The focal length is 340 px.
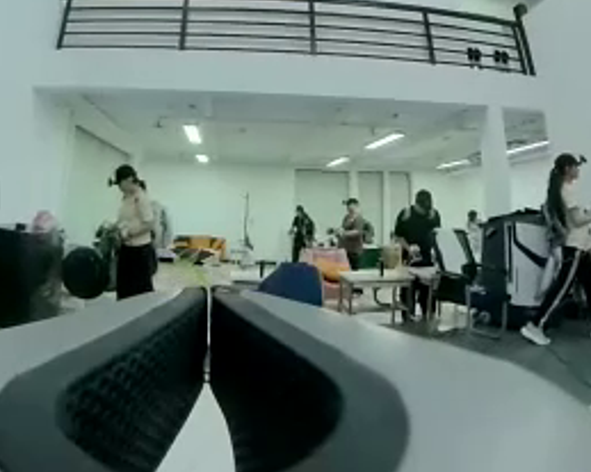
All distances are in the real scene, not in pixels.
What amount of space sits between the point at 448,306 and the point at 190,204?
187.45 inches

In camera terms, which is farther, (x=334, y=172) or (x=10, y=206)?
(x=334, y=172)

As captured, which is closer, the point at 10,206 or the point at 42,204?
the point at 10,206

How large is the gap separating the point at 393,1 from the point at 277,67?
2002 millimetres

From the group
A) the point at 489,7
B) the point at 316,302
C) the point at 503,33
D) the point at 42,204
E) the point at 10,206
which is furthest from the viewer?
the point at 489,7

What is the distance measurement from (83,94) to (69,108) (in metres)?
0.672

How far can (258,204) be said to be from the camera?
6.940 m

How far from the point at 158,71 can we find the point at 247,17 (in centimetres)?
126.2

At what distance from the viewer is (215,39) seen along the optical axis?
10.956 ft

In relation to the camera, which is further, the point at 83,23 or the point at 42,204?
the point at 42,204

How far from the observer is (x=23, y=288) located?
2383mm

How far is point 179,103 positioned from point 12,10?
2.176 m

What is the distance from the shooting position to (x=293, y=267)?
2.193 metres

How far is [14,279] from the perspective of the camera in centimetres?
235.5

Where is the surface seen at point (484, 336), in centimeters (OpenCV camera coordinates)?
(172.7, 97.9, 322.4)

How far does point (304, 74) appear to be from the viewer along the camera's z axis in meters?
3.421

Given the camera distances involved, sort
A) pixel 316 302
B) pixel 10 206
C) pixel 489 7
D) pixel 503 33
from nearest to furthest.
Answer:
pixel 316 302 → pixel 10 206 → pixel 503 33 → pixel 489 7

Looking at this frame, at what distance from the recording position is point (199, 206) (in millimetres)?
6693

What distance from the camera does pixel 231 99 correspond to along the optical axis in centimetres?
354.0

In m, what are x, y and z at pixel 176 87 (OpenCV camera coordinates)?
(-1.205, -1.494, 3.164)

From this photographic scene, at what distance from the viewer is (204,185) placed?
21.955ft

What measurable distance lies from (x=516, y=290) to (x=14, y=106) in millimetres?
5251

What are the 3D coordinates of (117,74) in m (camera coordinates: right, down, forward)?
(-1.863, -1.640, 3.008)
